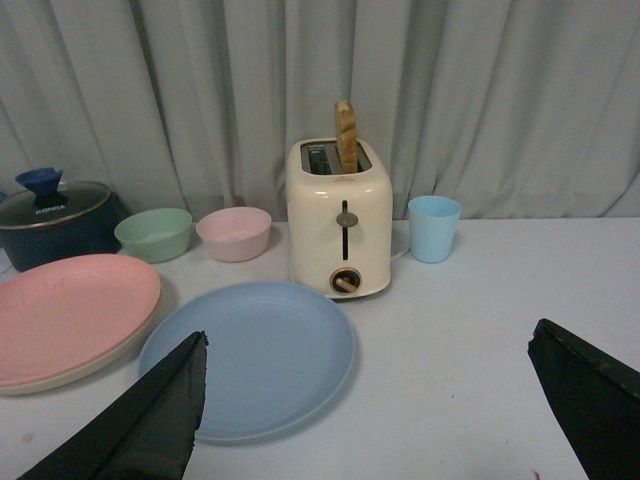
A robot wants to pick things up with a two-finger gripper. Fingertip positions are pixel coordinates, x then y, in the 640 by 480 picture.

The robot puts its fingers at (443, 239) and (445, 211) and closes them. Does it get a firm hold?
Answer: No

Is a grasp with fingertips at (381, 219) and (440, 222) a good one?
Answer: No

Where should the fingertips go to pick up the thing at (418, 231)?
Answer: [[401, 219], [463, 227]]

